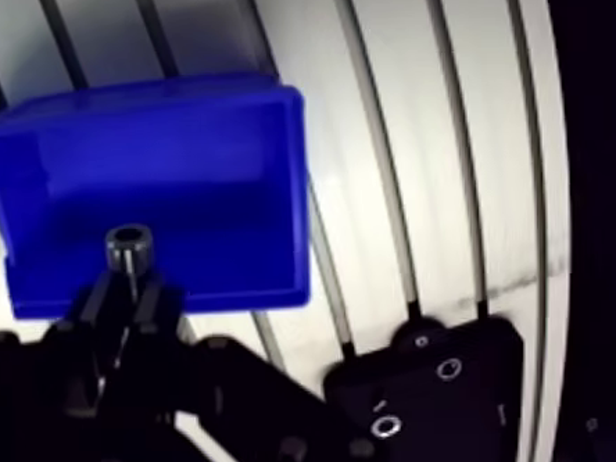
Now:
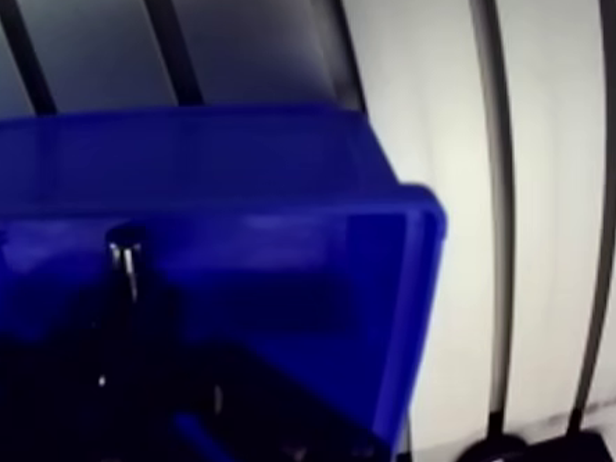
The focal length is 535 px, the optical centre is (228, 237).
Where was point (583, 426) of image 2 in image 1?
[491, 312]
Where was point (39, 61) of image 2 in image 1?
[76, 57]
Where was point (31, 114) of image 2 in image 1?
[70, 89]
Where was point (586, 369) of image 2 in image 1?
[479, 260]
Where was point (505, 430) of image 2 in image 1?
[423, 314]
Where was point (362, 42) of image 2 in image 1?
[272, 32]
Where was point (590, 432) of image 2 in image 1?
[498, 317]
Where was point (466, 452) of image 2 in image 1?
[396, 334]
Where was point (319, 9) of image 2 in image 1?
[245, 15]
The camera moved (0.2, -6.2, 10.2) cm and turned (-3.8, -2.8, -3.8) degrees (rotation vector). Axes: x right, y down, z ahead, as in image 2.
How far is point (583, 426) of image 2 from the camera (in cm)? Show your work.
Match in image 1: (491, 312)
Lens distortion: too large to triangulate
Depth by eye ≈ 23.3 cm
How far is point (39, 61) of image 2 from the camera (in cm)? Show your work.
Match in image 1: (76, 57)
Lens distortion: too large to triangulate
Depth by eye ≈ 16.9 cm
